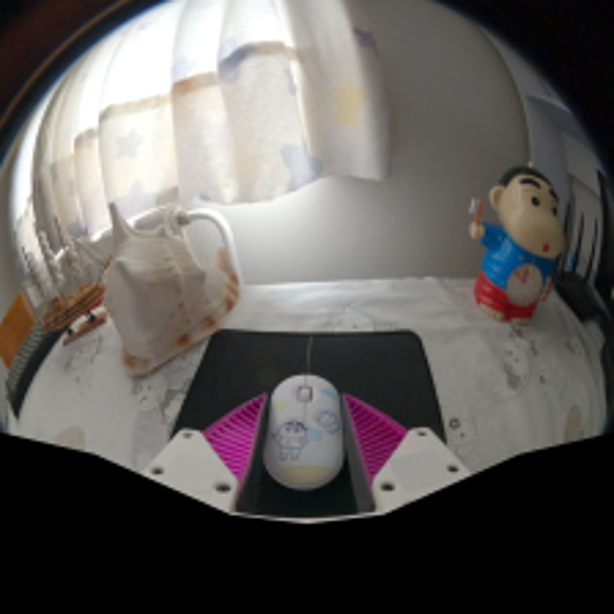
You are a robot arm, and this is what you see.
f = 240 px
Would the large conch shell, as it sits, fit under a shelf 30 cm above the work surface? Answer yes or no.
Yes
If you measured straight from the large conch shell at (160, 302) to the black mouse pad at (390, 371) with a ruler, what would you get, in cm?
Around 25.2 cm
